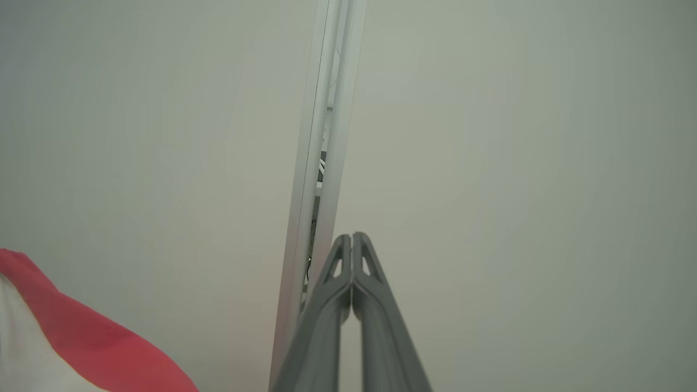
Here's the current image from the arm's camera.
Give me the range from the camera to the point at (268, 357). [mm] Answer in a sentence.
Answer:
The point at (268, 357) has a depth from the camera of 473 mm.
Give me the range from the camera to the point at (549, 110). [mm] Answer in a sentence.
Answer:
The point at (549, 110) has a depth from the camera of 352 mm.
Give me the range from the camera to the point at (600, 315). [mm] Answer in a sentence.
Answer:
The point at (600, 315) has a depth from the camera of 365 mm.
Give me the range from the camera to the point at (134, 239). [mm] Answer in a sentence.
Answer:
The point at (134, 239) has a depth from the camera of 479 mm.
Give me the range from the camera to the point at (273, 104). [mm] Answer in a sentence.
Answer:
The point at (273, 104) has a depth from the camera of 416 mm.
